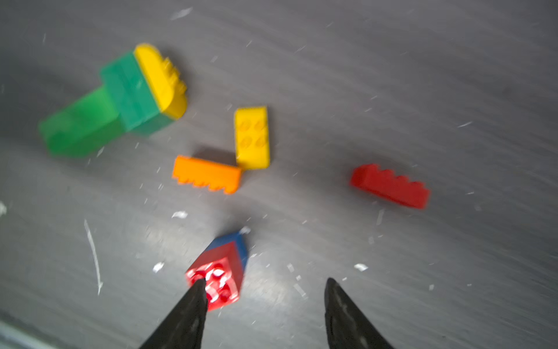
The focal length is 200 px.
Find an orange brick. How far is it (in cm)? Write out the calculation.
Position in the image: (207, 174)
Opposite edges: (173, 168), (240, 182)
Size in the image = √((240 − 173)² + (182 − 168)²) = 68 px
Real size ≈ 6.5 cm
Distance = focal length × real size / size in the image = 200 × 6.5 / 68 = 19.1 cm
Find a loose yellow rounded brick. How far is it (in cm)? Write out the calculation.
Position in the image: (252, 136)
Opposite edges: (235, 139), (269, 137)
Size in the image = √((269 − 235)² + (139 − 137)²) = 34 px
Real size ≈ 3.4 cm
Distance = focal length × real size / size in the image = 200 × 3.4 / 34 = 20.0 cm
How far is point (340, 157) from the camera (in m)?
0.22
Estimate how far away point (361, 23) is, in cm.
21.8
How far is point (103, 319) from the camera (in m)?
0.22
